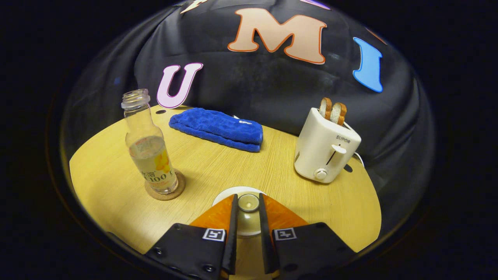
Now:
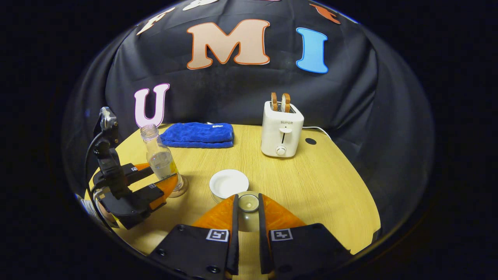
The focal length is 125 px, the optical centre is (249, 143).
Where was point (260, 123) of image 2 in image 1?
[297, 133]
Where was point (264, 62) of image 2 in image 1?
[319, 61]
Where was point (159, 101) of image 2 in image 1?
[187, 80]
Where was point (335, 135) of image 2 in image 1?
[368, 166]
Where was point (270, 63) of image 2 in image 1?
[324, 65]
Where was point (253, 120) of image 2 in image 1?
[288, 126]
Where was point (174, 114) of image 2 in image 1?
[199, 99]
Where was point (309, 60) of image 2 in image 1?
[365, 72]
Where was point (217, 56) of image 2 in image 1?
[265, 42]
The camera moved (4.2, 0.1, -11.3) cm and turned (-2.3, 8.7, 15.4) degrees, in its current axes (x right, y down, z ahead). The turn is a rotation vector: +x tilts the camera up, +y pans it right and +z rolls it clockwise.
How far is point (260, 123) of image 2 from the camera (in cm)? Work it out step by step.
Match in image 1: (297, 133)
Lens distortion: small
With the camera's turn undone = (297, 133) rotated by (2.3, -8.7, -15.4) degrees = (272, 119)
Disparity in x = 272 - 260 = 12 px
Pixels from centre = 272 - 249 = 23 px
Depth = (focal length * move right - pixels from centre * move ahead) / disparity = (125 * 4.2 - 23 * (-11.3)) / 12 = (525 - (-259.9)) / 12 = 784.9 / 12 = 65.4 cm
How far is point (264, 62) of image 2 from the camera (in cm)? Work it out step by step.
Match in image 1: (319, 61)
Lens distortion: too large to triangulate
Depth by eye: about 44.1 cm
